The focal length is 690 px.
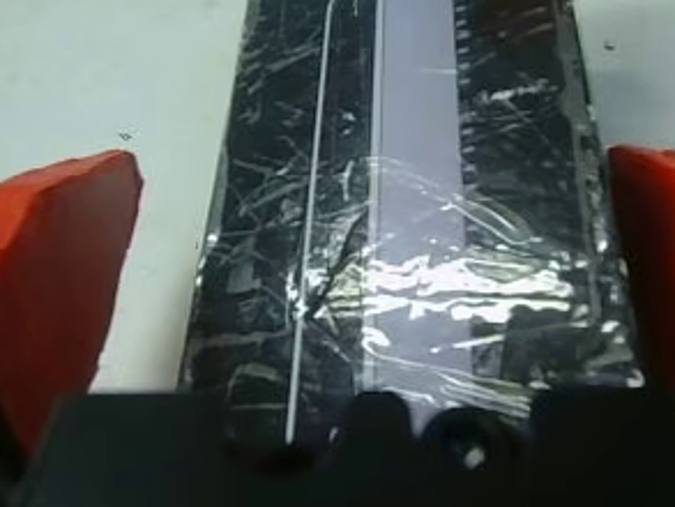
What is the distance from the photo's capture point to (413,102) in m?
0.111

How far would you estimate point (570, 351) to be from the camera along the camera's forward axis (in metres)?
0.082

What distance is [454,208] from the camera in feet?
0.321

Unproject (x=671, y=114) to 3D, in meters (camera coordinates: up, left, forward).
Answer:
(0.030, -0.073, 0.146)

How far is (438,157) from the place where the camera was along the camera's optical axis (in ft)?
0.339

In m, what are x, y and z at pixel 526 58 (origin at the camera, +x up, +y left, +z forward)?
(0.031, -0.030, 0.108)

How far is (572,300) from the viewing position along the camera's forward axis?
0.085 metres

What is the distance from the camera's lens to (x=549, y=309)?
3.37 inches

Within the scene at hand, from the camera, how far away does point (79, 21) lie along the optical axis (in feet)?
0.665

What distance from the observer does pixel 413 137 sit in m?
0.107

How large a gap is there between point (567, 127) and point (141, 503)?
7.5cm

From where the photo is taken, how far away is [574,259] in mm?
88

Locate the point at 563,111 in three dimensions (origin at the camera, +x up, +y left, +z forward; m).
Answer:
(0.021, -0.033, 0.100)
